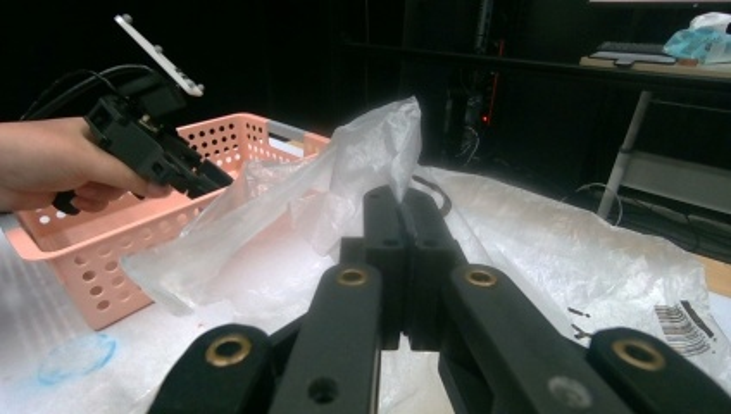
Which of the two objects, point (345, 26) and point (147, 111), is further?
point (345, 26)

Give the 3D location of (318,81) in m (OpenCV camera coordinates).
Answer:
(-0.183, -0.505, 1.494)

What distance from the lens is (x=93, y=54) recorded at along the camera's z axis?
99.0cm

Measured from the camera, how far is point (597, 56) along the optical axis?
41.09 inches

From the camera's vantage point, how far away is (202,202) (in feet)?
1.043

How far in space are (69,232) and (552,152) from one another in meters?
1.781

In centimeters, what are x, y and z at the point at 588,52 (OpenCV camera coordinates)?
(97.4, -67.5, 160.9)

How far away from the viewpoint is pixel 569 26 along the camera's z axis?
5.362ft

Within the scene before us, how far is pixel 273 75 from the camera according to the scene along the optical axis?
1541mm

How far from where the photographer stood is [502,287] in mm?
70

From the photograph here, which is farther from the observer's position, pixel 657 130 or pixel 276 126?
pixel 657 130

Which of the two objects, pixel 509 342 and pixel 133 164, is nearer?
pixel 509 342

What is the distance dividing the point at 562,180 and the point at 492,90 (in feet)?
1.924

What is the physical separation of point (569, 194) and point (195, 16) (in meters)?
1.611

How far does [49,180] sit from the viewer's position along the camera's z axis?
11.32 inches

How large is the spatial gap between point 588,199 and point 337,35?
123.1cm

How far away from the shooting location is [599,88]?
1.466 meters

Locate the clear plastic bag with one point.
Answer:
(345,173)
